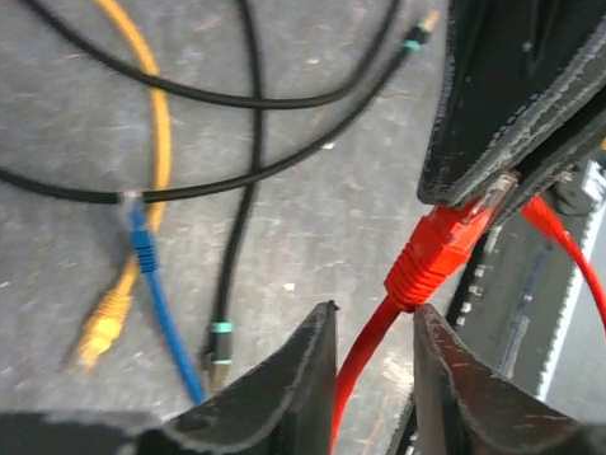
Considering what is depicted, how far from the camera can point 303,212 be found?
0.355 meters

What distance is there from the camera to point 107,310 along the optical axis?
284 mm

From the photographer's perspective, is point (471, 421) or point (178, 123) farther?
point (178, 123)

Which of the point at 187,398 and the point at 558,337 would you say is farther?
the point at 558,337

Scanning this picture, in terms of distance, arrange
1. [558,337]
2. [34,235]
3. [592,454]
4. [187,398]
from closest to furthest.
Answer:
[592,454], [34,235], [187,398], [558,337]

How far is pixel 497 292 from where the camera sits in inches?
17.30

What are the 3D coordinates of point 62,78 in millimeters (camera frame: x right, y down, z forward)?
(-117, -74, 294)

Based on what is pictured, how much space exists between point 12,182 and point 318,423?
217mm

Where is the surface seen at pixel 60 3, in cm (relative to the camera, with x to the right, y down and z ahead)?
(-11.9, -11.1, 29.6)

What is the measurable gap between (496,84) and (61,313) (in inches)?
9.52

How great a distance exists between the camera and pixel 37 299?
0.280 metres

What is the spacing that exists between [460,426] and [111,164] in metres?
0.268

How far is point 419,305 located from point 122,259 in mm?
206

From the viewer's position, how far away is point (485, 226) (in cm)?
12.7

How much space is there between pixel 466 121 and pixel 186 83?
0.770 ft

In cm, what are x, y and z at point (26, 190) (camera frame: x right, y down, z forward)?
(-12.4, -1.7, 26.9)

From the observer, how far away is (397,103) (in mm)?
402

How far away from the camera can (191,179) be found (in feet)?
1.055

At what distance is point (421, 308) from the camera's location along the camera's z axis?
0.132 metres

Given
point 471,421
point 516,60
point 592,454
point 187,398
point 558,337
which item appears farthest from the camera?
point 558,337

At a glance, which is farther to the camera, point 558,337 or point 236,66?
point 558,337

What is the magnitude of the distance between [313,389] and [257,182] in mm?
251

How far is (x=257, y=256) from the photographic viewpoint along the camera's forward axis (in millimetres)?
338
